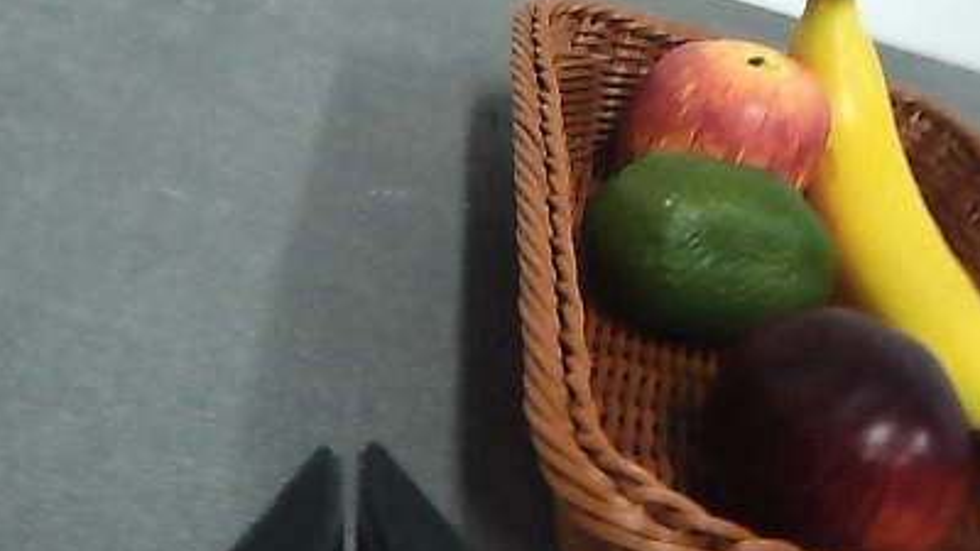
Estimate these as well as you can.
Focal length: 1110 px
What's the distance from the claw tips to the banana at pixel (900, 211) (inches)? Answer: Distance is 12.4 inches.
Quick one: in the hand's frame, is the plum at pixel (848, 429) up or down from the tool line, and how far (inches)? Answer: The up/down move of the end effector in its own frame that lines it up with the plum at pixel (848, 429) is 2.7 inches down.
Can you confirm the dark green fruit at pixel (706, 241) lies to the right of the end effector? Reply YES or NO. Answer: YES
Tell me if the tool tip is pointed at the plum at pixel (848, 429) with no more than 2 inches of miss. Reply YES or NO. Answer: NO
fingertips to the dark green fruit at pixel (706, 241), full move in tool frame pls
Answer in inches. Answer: It's 4.1 inches to the right, 2.0 inches down and 7.8 inches forward in the gripper's frame.
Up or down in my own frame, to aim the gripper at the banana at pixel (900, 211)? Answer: To aim directly at the banana at pixel (900, 211), the end effector must shift, in its own frame, down.
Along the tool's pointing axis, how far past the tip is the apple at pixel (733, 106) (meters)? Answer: 0.257 meters ahead.
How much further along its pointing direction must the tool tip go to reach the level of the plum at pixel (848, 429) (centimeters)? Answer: About 12.1 centimeters along the axis.
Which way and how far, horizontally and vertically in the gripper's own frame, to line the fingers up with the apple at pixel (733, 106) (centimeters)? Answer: The alignment correction needed for the apple at pixel (733, 106) in the end effector's frame is 12.7 centimeters to the right and 2.7 centimeters down.
